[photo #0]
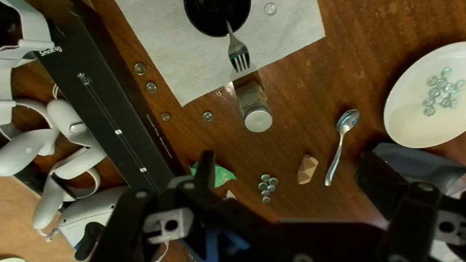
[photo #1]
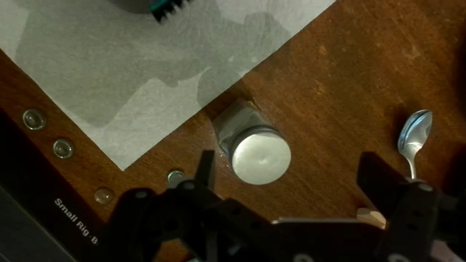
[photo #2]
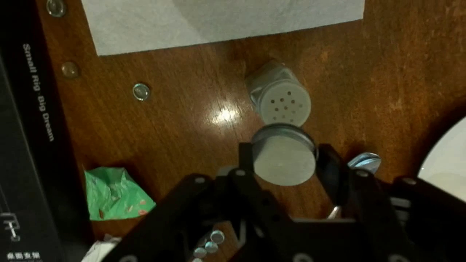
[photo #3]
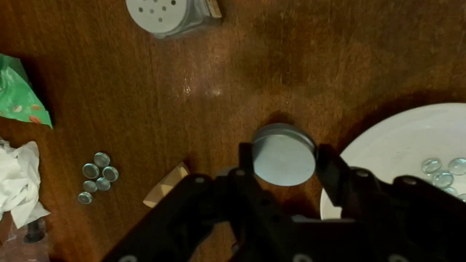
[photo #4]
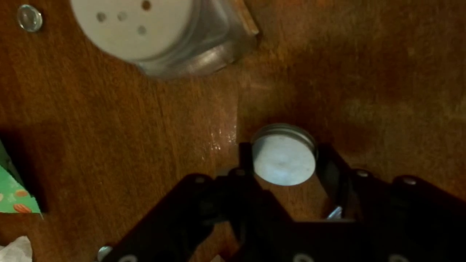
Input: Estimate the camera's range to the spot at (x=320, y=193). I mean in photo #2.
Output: Maybe 36 centimetres.
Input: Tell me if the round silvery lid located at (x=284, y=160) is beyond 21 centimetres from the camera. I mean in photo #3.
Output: no
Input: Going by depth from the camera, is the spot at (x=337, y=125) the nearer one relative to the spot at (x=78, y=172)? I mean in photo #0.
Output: no
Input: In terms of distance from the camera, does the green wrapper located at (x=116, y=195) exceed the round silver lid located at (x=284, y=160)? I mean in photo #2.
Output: yes
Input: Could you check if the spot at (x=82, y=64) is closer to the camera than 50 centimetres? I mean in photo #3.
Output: yes
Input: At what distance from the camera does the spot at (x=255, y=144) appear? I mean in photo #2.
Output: 16 centimetres from the camera.
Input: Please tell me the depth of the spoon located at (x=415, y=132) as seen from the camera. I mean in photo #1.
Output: About 30 centimetres.
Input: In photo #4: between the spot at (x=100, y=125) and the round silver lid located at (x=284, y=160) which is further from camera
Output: the spot at (x=100, y=125)
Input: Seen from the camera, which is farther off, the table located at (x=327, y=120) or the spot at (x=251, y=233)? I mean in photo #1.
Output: That's the table located at (x=327, y=120).
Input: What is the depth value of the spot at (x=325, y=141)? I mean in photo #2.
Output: About 33 centimetres.
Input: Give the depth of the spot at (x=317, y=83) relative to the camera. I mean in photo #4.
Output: The camera is 17 centimetres from the spot at (x=317, y=83).
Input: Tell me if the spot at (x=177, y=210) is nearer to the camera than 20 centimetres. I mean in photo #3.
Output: yes
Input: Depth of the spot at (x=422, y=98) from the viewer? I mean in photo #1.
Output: Roughly 31 centimetres.
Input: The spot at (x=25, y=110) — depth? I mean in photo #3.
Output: Maybe 30 centimetres.
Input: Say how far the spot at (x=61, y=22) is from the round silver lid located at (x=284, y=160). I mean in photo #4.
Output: I get 19 centimetres.
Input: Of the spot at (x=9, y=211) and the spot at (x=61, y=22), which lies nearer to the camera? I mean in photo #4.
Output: The closer one is the spot at (x=61, y=22).
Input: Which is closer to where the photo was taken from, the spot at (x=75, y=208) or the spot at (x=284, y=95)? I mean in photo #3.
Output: Closer: the spot at (x=284, y=95)
